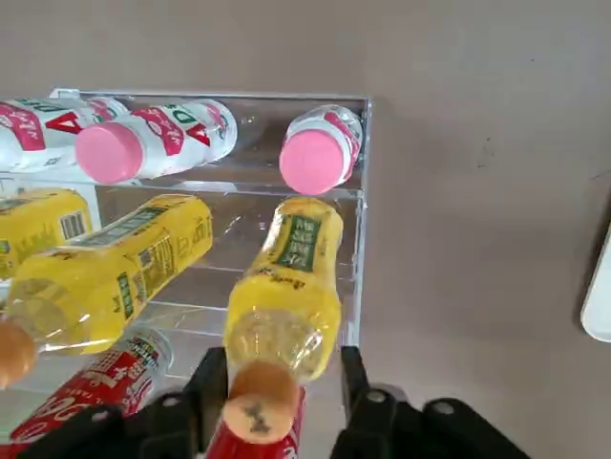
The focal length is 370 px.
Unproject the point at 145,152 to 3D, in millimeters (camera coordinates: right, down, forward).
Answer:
(-114, -56, 261)

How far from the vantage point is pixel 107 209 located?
42.7 centimetres

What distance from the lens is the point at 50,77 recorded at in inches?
17.20

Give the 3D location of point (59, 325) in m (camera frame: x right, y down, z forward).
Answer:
(-0.131, 0.050, 0.194)

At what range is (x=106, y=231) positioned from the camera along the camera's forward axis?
0.866 feet

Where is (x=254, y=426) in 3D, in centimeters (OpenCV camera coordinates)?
(-1.8, 6.9, 13.0)

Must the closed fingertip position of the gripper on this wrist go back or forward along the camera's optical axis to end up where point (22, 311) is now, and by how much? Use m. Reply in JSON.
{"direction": "forward", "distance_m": 0.033}

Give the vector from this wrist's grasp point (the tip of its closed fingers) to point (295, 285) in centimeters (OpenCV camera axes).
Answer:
(0.4, -3.0, 1.1)

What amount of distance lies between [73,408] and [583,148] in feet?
1.631

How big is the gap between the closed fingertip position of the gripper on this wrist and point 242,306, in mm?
29

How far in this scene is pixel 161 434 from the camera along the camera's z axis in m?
0.089

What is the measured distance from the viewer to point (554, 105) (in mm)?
373

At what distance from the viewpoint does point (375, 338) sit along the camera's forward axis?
49.3 cm

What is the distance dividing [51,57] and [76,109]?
0.437ft

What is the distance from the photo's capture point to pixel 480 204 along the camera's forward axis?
41.6cm

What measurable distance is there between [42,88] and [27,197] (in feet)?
0.599

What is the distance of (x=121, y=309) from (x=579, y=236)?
1.512ft

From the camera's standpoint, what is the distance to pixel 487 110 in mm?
383

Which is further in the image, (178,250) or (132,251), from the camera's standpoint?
(178,250)

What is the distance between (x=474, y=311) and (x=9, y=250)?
48.5 centimetres

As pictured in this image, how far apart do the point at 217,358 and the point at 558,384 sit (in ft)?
1.704

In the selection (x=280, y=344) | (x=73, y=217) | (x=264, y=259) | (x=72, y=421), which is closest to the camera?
(x=72, y=421)

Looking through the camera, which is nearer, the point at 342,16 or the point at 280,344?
the point at 280,344

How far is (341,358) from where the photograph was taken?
0.133 metres

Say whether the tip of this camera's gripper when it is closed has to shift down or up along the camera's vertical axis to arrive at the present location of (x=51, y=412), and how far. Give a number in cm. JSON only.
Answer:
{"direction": "down", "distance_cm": 5.2}

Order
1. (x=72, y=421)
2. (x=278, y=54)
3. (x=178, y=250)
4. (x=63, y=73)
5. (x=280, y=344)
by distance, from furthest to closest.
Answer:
1. (x=63, y=73)
2. (x=278, y=54)
3. (x=178, y=250)
4. (x=280, y=344)
5. (x=72, y=421)

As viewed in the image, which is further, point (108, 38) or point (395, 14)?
point (108, 38)
